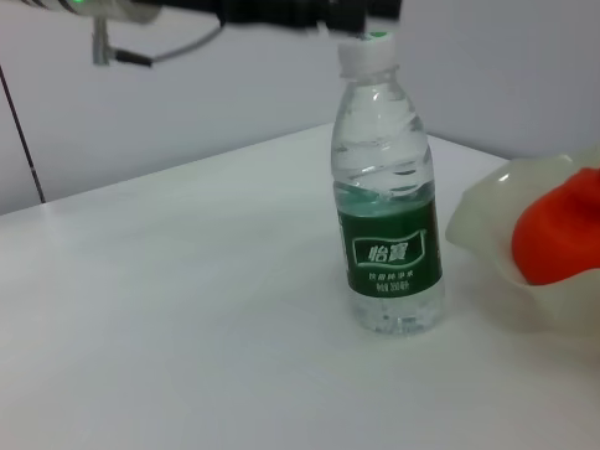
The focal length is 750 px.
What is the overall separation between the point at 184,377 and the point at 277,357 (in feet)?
0.194

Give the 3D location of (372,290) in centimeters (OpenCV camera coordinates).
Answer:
(4.4, 4.0, 45.2)

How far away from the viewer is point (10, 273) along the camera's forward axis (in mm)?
669

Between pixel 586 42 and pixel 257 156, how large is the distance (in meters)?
0.396

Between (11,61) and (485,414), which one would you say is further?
(11,61)

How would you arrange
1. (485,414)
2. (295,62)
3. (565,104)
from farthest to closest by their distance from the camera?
(295,62) > (565,104) > (485,414)

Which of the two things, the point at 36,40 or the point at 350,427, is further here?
the point at 36,40

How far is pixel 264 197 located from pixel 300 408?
0.357m

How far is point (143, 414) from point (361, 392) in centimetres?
12.7

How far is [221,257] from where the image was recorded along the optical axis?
62.7 cm

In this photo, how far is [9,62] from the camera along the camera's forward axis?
807 millimetres

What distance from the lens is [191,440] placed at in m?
0.405

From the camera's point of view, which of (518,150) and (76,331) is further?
(518,150)

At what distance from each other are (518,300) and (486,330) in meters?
0.041

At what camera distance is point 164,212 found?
0.751 meters

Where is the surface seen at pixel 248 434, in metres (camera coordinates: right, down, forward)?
(-0.028, 0.113, 0.401)

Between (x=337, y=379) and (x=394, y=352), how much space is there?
0.135 feet

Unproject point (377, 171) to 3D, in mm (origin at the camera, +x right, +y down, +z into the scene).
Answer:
(44, -30, 424)

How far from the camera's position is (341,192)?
17.45 inches

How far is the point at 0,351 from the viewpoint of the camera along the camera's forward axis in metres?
0.536

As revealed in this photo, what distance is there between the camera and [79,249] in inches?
27.35

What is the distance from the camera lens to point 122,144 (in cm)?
87.6

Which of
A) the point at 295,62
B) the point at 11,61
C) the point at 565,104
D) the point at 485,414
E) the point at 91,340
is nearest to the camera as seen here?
the point at 485,414
